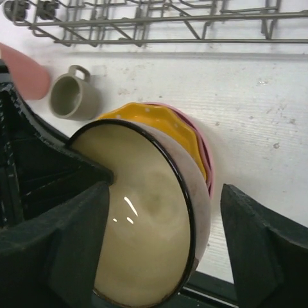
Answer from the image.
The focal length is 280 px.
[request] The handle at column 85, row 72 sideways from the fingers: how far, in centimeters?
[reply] left by 12.9 cm
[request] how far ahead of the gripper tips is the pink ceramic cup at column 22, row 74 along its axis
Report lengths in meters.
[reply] approximately 0.298 m
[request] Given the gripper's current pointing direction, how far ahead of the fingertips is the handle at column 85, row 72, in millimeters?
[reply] approximately 297 mm
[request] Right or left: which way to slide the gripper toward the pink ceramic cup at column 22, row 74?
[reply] left
